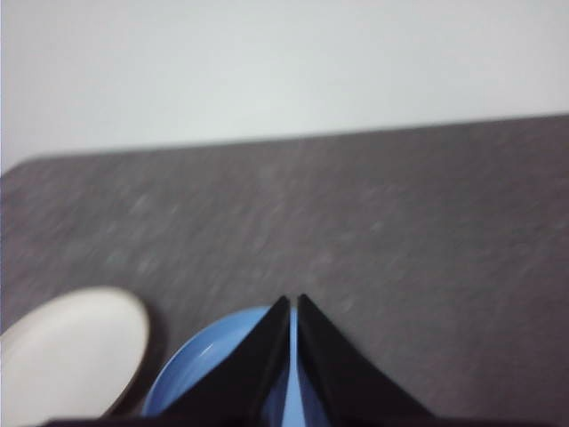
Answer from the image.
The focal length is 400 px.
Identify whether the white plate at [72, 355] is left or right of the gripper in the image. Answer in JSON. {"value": "left"}
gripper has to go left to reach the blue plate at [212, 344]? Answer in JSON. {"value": true}
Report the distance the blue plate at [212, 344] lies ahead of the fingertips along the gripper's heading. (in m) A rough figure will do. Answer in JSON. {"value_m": 0.24}
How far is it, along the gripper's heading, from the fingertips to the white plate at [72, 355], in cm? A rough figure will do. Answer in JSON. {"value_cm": 26}
